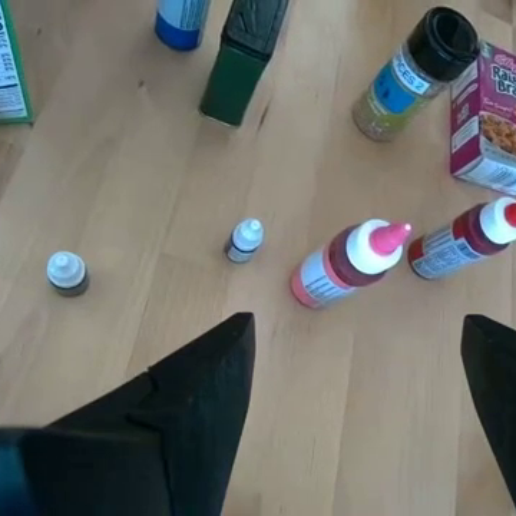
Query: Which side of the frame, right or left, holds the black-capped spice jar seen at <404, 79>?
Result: Right.
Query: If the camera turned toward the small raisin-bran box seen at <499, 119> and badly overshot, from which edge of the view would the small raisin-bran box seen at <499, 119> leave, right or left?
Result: Left.
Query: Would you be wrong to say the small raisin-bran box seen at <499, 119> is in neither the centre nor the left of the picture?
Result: No.
